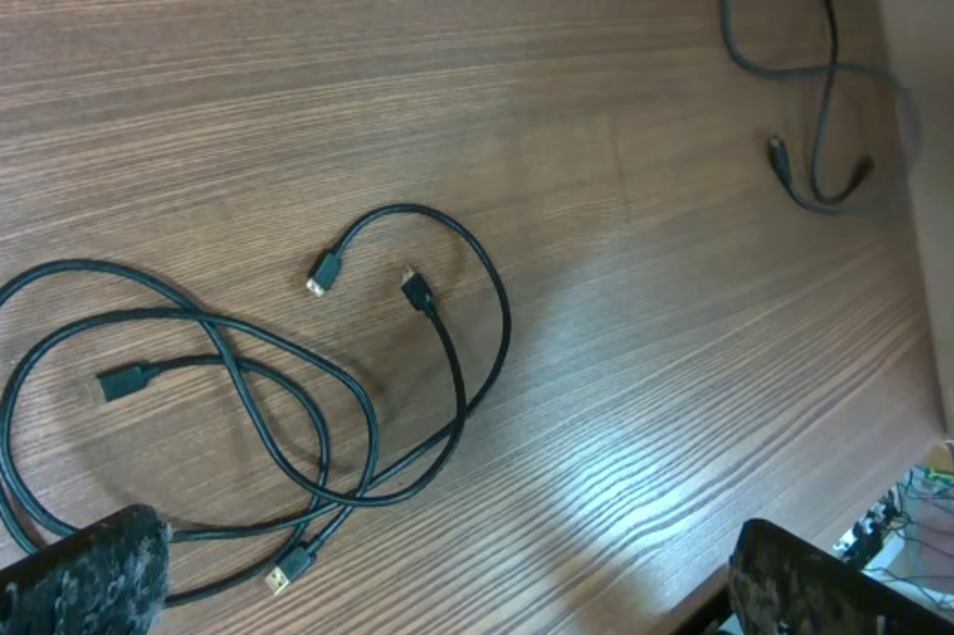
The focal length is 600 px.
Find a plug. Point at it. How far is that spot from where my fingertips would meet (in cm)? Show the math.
Where the fingertips would meet: pixel (450, 542), depth ≈ 9.5 cm
Plug: pixel (298, 560), depth ≈ 34.4 cm
Forward = object depth − fingertip depth = 34.4 − 9.5 = 24.9 cm
Right of the fingertips ≈ -9.1 cm
Down from the fingertips ≈ 9.9 cm
Total distance = √(forward² + right² + down²) = √(24.9² + (-9.1)² + 9.9²) = 28.3 cm
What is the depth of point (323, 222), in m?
0.36
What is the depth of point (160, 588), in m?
0.10
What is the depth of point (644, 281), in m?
0.50
